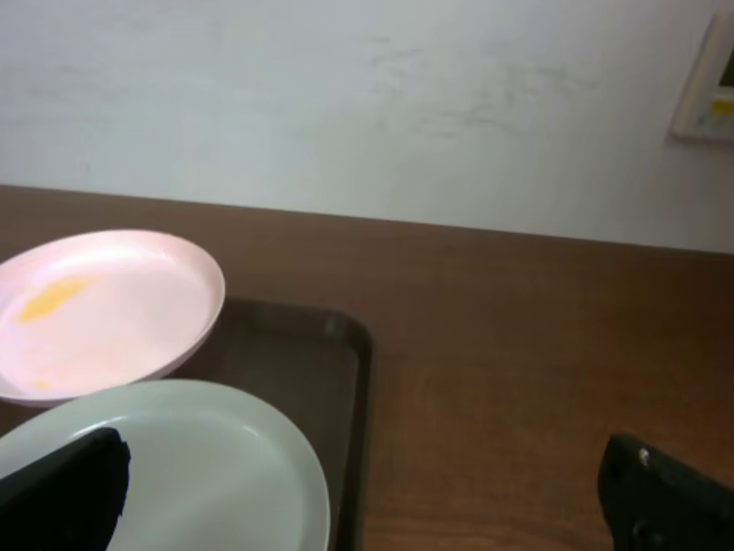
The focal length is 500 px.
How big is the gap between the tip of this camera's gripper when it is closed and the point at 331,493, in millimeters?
203

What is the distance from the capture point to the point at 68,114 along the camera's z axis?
575 millimetres

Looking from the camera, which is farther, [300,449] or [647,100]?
[647,100]

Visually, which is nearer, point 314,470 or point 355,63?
point 314,470

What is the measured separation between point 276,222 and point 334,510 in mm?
387

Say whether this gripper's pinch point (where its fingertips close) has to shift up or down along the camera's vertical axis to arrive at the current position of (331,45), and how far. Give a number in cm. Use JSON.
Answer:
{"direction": "up", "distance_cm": 28.4}

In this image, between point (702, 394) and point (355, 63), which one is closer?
point (702, 394)

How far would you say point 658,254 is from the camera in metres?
0.618

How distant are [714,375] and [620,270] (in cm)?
18.1

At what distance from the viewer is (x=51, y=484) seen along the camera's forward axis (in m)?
0.072

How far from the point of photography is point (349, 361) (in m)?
0.379

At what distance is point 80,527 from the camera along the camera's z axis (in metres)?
0.081

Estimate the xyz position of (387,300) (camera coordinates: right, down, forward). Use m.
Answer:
(0.019, 0.023, 0.463)

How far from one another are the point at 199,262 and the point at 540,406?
288 millimetres

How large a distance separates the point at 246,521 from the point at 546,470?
7.16 inches

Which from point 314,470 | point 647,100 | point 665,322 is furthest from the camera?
point 647,100

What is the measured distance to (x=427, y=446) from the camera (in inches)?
12.43

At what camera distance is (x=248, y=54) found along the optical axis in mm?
541

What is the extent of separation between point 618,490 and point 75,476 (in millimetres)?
92

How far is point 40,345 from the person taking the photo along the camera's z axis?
1.154 ft

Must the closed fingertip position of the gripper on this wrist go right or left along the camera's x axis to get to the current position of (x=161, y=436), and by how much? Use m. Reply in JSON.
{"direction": "left", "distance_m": 0.119}

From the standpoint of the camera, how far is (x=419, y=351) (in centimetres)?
40.2

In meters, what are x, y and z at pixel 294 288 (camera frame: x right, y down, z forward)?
(-0.068, 0.012, 0.467)

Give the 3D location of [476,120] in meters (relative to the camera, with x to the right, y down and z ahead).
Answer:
(0.126, -0.179, 0.572)

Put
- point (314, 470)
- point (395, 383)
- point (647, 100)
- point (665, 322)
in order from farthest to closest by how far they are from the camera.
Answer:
point (647, 100) → point (665, 322) → point (395, 383) → point (314, 470)

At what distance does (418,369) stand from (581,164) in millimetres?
368

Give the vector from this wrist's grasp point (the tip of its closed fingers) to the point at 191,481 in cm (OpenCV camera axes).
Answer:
(-9.4, 7.8, 17.3)
